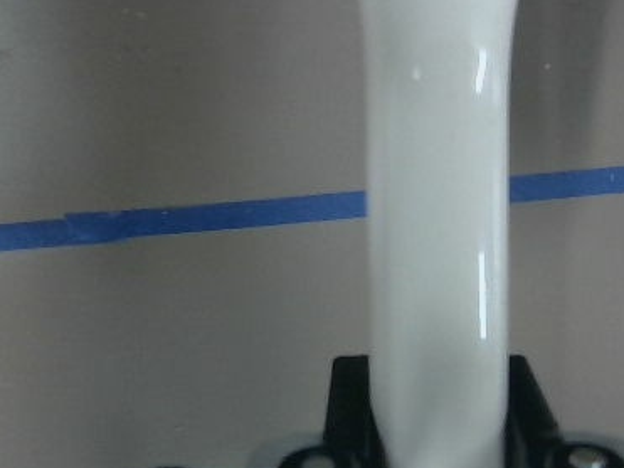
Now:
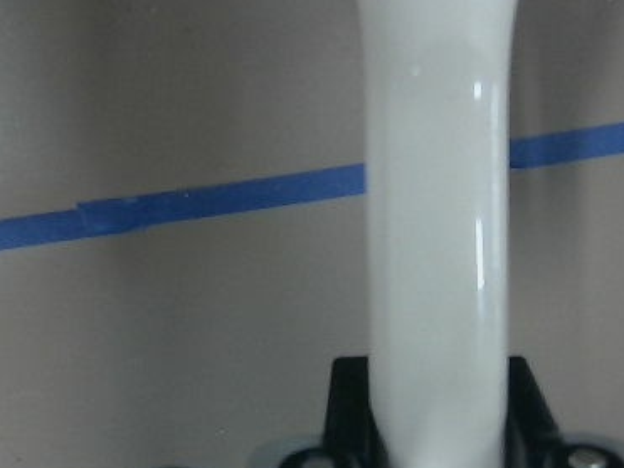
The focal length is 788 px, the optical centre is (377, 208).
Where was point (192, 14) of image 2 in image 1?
[184, 53]
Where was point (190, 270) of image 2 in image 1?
[166, 280]
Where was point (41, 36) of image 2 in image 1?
[46, 64]
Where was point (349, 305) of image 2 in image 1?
[308, 319]
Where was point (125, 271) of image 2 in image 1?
[105, 278]
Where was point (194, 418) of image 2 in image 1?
[159, 416]
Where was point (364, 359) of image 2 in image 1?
on the gripper
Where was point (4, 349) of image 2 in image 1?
out of view
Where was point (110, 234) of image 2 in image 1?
[94, 244]
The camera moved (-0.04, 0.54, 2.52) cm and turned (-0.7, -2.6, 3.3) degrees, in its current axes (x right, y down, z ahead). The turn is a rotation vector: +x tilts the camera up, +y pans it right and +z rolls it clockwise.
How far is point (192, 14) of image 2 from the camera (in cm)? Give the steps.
In image 1: (184, 53)
Lens distortion: small
Corrected for the turn = (184, 53) rotated by (0.7, 2.6, -3.3) degrees = (212, 55)
Disparity in y = 55 - 14 = 41 px
Pixels from centre = 55 - 208 = -153 px
Depth = (focal length * move down - pixels from centre * move ahead) / disparity = (788 * 0.54 - (-153) * 2.52) / 41 = (425.52 - (-385.56)) / 41 = 811.08 / 41 = 19.8 cm
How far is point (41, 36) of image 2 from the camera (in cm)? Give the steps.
In image 1: (46, 64)
Lens distortion: small
Corrected for the turn = (46, 64) rotated by (0.7, 2.6, -3.3) degrees = (79, 75)
Disparity in y = 75 - 36 = 39 px
Pixels from centre = 75 - 208 = -133 px
Depth = (focal length * move down - pixels from centre * move ahead) / disparity = (788 * 0.54 - (-133) * 2.52) / 39 = (425.52 - (-335.16)) / 39 = 760.68 / 39 = 19.5 cm
